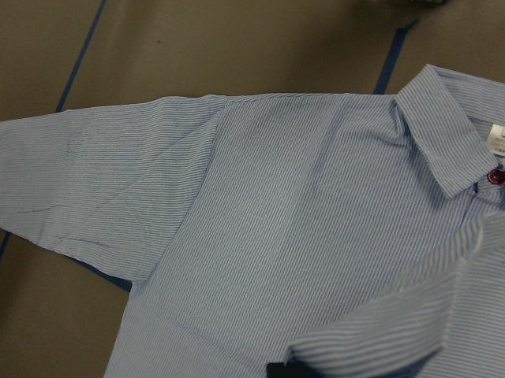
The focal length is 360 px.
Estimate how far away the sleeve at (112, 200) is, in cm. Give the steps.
True span ~ 20.4 cm
Edge pixels: (112, 106), (112, 275)
Span in the image = 275 - 106 = 169 px
Distance = focal length * true span / span in the image = 360 * 20.4 / 169 = 43.5 cm
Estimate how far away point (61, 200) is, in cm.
45.0
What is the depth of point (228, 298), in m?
0.351
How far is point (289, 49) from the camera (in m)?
0.385
